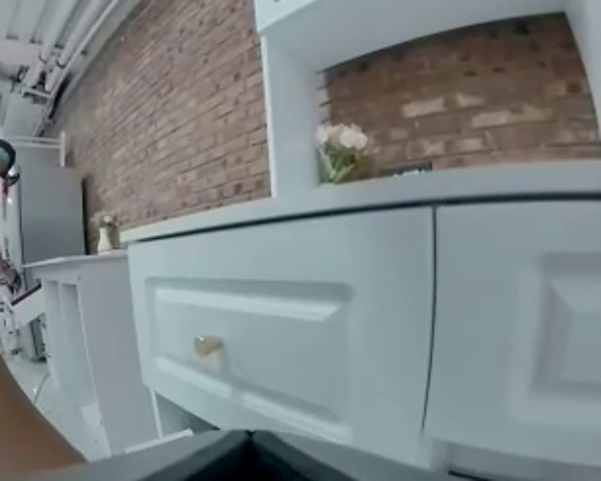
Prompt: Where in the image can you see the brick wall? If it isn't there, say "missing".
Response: x=195, y=93

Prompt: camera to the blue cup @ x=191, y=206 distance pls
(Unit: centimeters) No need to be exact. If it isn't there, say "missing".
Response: missing

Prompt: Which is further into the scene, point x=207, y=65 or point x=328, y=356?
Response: Point x=207, y=65

